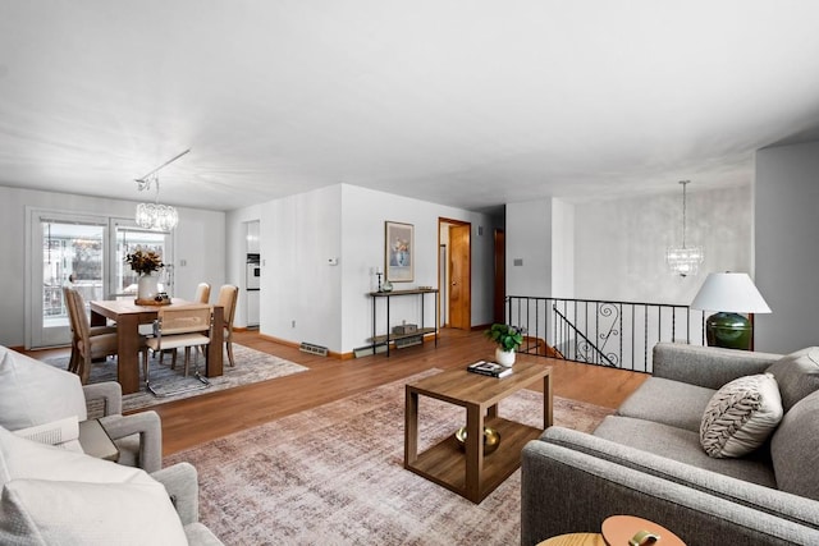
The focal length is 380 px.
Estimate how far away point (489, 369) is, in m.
2.57
